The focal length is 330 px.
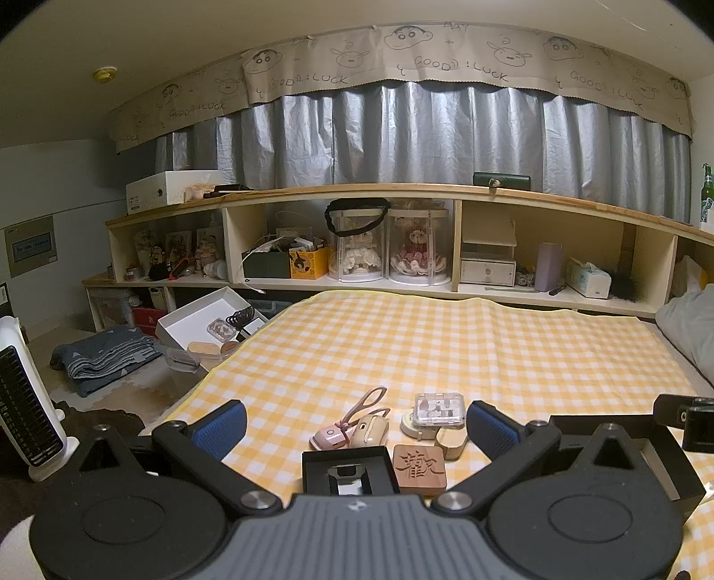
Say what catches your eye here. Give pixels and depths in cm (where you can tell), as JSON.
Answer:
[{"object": "yellow checked cloth", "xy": [446, 339], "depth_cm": 68.0}, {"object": "long wooden shelf", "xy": [401, 285], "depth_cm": 91.6}, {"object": "white heater", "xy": [26, 401]}, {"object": "carved wooden block", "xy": [419, 466], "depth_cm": 36.7}, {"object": "small black box", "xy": [346, 470], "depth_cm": 35.3}, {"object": "white open box", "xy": [208, 317], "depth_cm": 90.0}]

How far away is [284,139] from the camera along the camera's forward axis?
3.464ft

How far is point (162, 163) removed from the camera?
48.21 inches

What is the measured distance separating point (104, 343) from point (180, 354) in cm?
64.2

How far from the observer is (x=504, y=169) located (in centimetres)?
94.3

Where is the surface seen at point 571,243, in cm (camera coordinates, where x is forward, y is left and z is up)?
(90.9, -70.6, 27.2)

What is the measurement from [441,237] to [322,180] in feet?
1.699

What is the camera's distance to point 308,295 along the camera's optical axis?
0.989 meters

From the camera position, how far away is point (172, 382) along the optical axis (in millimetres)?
928

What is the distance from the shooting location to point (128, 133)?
3.904 feet

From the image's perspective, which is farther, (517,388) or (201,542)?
(517,388)

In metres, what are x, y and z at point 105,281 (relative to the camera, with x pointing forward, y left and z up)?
(1.201, 1.155, 0.205)

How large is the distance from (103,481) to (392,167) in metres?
1.133

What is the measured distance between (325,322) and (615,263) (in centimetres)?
100.5

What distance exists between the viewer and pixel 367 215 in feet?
2.997

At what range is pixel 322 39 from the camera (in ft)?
2.868

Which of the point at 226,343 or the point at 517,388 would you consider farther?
the point at 226,343
